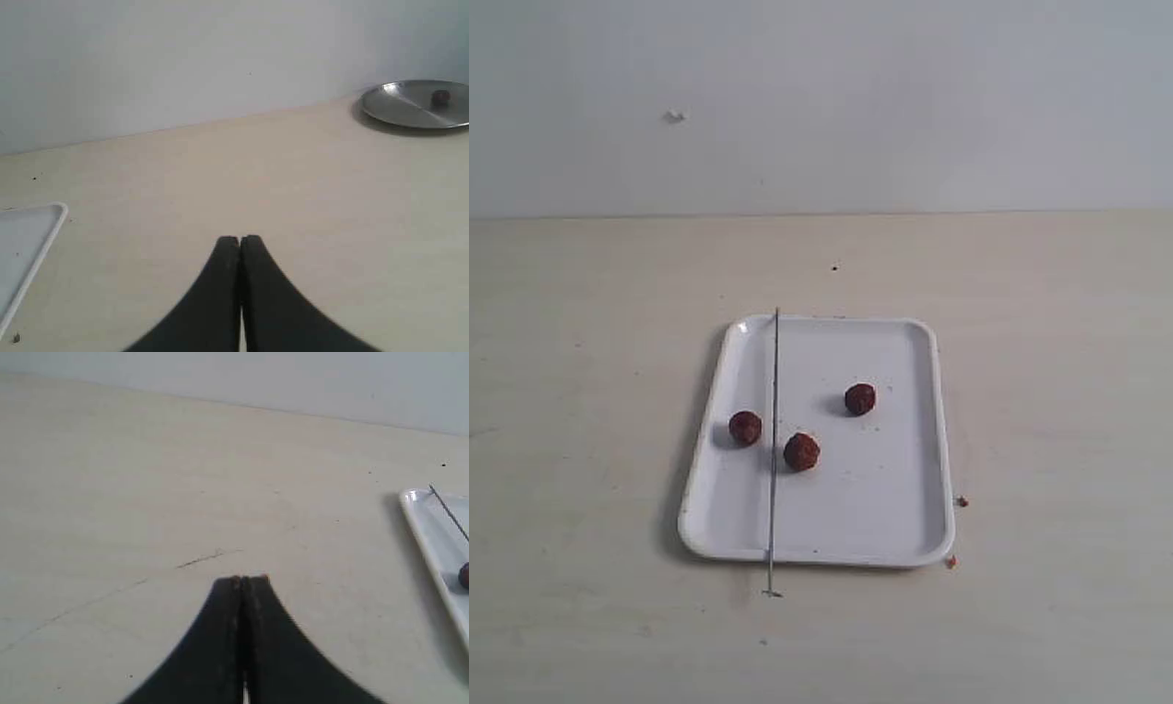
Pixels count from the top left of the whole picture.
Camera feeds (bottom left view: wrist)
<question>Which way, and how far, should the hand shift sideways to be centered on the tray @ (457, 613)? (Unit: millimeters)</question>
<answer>177 millimeters right</answer>
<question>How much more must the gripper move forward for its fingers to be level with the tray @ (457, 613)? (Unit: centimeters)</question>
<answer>20.9 centimeters</answer>
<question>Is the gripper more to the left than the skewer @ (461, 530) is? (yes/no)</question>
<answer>yes</answer>
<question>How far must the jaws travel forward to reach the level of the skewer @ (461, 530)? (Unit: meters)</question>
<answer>0.336 meters</answer>
